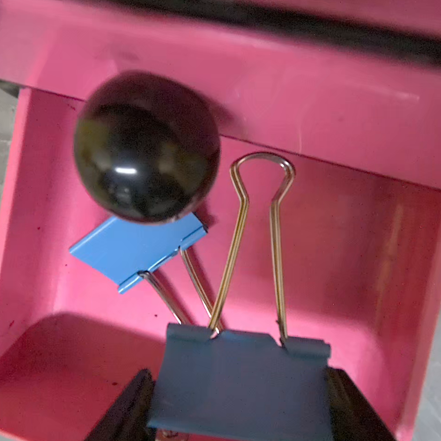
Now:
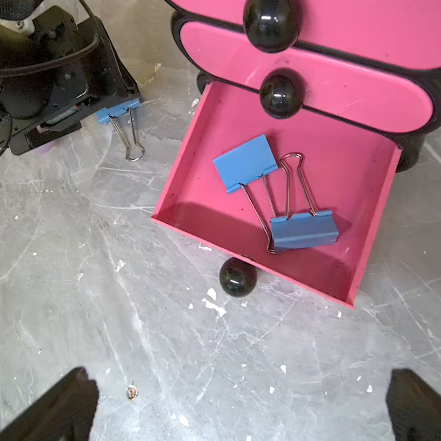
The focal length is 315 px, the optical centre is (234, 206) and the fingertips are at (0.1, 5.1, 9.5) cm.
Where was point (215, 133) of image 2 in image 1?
[72, 185]
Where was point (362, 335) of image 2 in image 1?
out of view
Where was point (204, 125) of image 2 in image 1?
[47, 168]
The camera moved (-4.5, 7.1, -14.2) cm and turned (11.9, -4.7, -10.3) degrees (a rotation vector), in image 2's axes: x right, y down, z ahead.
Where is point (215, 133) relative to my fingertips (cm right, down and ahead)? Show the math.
In image 1: (72, 185)
Lens distortion: small
Without the rotation = (72, 185) rotated by (-11.9, 4.7, 10.3) degrees = (104, 225)
Parallax in x = 104 − 215 = -111 px
Pixels from centre = 104 − 234 = -130 px
Depth = (focal length × move right − pixels from centre × move ahead) ÷ parallax = (315 × (-4.5) − (-130) × (-14.2)) ÷ (-111) = (-1417.5 − 1846) ÷ (-111) = -3263.5 ÷ (-111) = 29.4 cm
Right of the camera ≈ -1.8 cm
Down from the camera ≈ -6.3 cm
Offset = (right, down, depth) − fingertips = (-1.8, -6.3, 29.4) − (0.1, 5.1, 9.5) = (-1.9, -11.4, 19.9) cm
Between the fingers? no
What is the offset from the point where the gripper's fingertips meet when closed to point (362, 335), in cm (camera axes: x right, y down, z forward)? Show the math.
In image 1: out of view, so can't triangulate
Depth by eye ≈ 24.8 cm
Right of the camera ≈ 10.0 cm
Down from the camera ≈ 9.5 cm
Offset = (right, down, depth) − fingertips = (10.0, 9.5, 24.8) − (0.1, 5.1, 9.5) = (9.9, 4.4, 15.3) cm
Between the fingers? no
